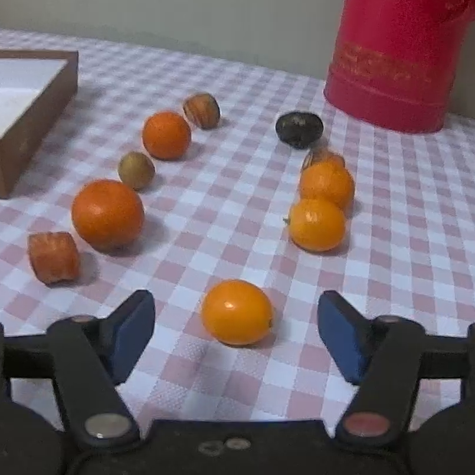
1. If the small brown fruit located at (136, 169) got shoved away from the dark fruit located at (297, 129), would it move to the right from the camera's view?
No
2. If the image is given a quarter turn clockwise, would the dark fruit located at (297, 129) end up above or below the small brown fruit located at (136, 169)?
Below
